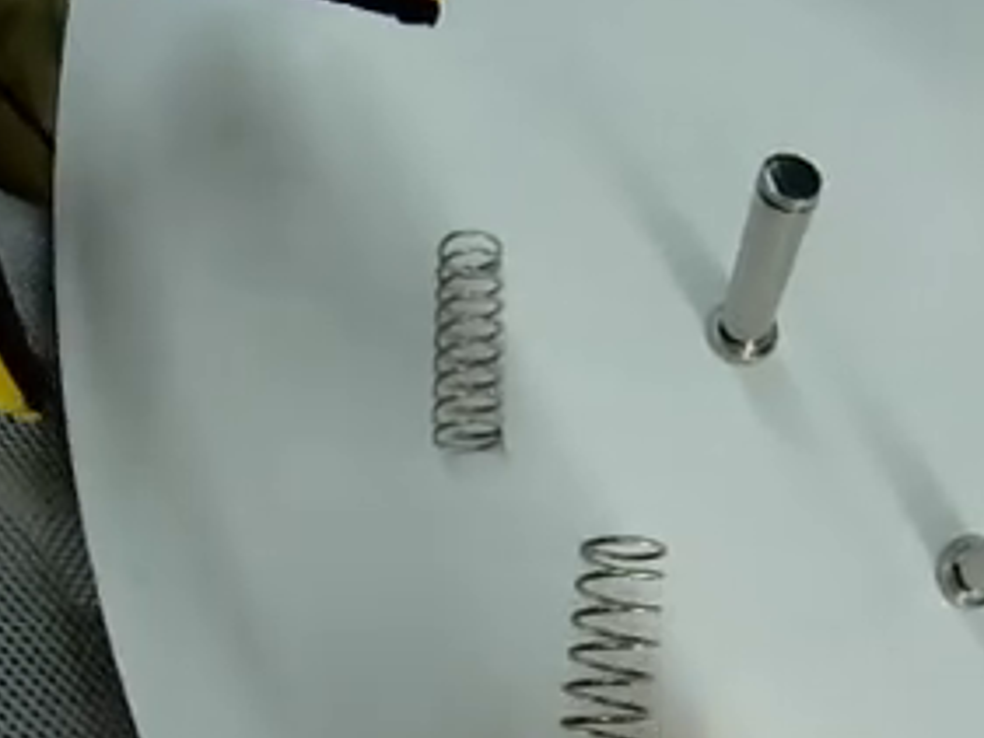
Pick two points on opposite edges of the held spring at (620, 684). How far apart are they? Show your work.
Real size ~ 1.7 cm
Edges: (568, 678), (651, 688)
Size in the image = sqrt((651 - 568)**2 + (688 - 678)**2) = 84 px
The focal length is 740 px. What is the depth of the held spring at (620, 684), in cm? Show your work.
Depth = focal length * real size / size in the image = 740 * 1.7 / 84 = 15.0 cm
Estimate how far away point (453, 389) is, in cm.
17.0
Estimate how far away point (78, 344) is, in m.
0.181
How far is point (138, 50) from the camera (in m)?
0.233
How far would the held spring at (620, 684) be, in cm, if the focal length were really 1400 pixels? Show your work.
Depth = focal length * real size / size in the image = 1400 * 1.7 / 84 = 28.3 cm
